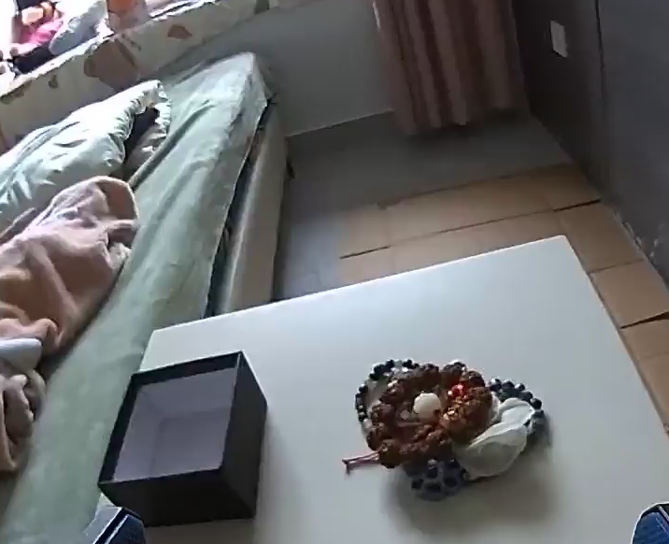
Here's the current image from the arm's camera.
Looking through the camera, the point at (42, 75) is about 179 centimeters away.
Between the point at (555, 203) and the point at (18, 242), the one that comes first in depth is the point at (18, 242).
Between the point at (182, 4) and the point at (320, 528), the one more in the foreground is the point at (320, 528).
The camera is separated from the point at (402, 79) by 170 centimeters.
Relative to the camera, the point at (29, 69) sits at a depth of 210 centimeters.
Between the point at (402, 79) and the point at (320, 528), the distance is 156 centimeters.
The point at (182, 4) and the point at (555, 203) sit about 139 centimeters from each other.
